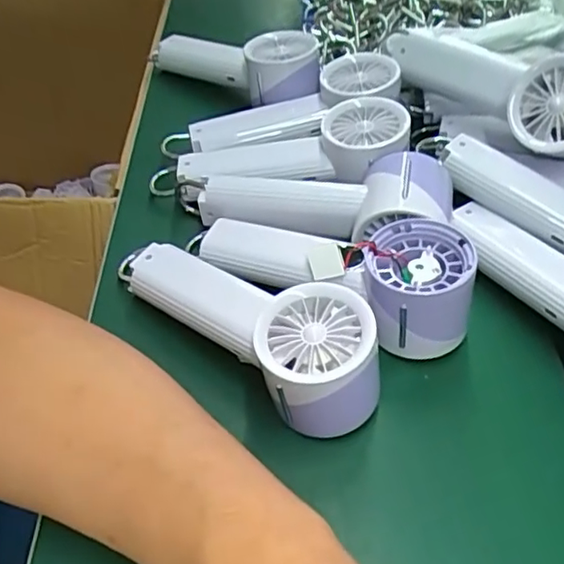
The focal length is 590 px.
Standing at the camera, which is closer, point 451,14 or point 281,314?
point 281,314

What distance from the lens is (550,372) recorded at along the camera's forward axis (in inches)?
13.99

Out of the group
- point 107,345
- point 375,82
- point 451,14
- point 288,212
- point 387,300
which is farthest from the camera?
point 451,14

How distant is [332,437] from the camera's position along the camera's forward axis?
0.324 meters

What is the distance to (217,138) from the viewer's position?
47.4cm

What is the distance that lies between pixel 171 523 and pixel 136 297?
0.635 ft

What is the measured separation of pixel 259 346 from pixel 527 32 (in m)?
0.376

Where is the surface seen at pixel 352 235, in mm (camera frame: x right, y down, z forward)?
(46, -30, 383)

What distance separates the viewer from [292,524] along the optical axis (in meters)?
0.223

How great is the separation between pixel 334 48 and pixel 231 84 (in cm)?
10.6

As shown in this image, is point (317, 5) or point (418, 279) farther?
point (317, 5)

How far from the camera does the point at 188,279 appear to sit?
368mm

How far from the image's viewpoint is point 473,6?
0.525m

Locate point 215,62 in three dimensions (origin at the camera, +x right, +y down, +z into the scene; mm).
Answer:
(-66, -220, 591)

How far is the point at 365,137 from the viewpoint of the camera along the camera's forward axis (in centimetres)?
41.7

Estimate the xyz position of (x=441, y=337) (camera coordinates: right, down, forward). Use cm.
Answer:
(9.4, 3.3, 34.9)

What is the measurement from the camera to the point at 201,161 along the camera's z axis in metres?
0.445

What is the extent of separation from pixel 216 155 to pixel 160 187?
0.051 metres

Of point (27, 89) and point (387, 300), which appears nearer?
point (387, 300)

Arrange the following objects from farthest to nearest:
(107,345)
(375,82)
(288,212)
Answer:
(375,82) > (288,212) > (107,345)

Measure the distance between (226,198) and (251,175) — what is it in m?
0.028

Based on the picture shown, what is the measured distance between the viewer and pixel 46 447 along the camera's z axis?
0.263 meters

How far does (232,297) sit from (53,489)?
0.136m
